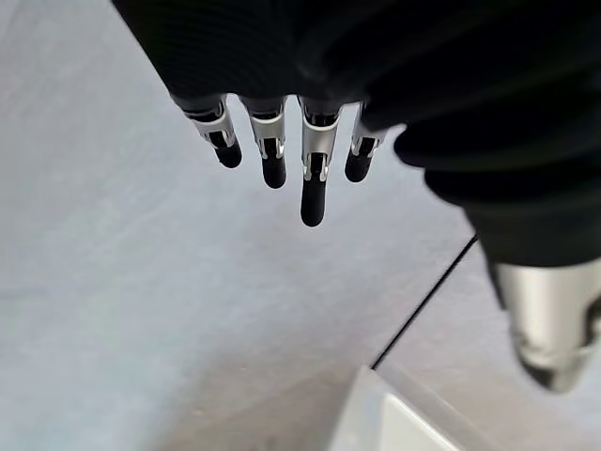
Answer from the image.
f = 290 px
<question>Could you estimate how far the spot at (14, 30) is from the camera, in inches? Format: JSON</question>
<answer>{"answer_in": 23.3}</answer>
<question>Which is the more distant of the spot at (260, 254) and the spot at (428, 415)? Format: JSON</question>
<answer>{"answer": "spot at (260, 254)"}</answer>
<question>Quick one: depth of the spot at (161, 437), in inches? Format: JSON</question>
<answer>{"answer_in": 16.9}</answer>
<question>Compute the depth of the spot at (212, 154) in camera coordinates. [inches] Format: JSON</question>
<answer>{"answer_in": 19.2}</answer>
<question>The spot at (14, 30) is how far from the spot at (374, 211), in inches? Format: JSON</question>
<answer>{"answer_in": 32.5}</answer>
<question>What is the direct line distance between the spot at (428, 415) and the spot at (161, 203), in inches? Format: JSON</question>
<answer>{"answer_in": 19.6}</answer>
